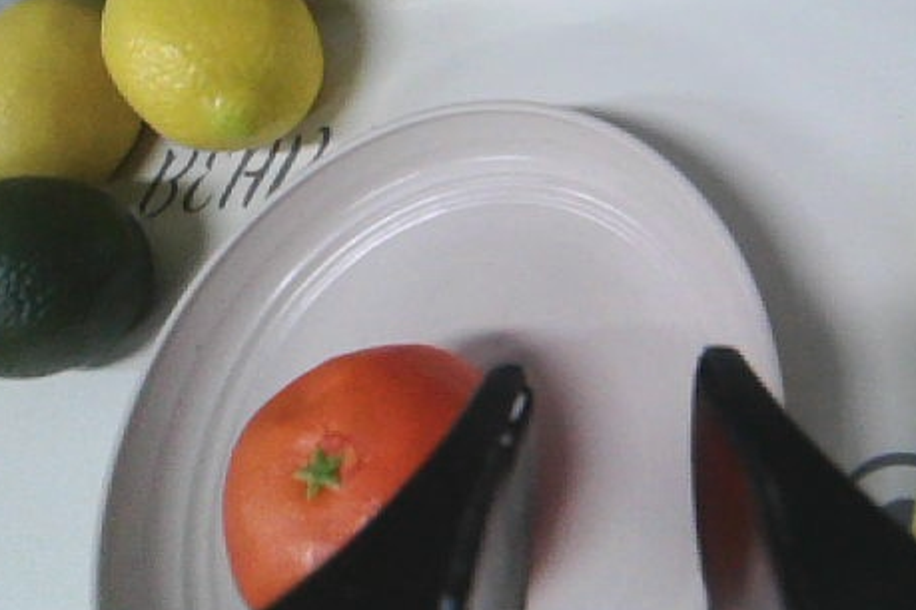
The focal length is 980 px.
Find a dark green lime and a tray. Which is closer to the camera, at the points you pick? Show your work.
Dark green lime: pixel (62, 266), depth ≈ 29.8 cm
Tray: pixel (795, 44), depth ≈ 27.0 cm
Comparison: 27.0 < 29.8
Closer: tray
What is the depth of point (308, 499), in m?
0.205
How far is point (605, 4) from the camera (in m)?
0.304
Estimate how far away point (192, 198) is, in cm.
34.9
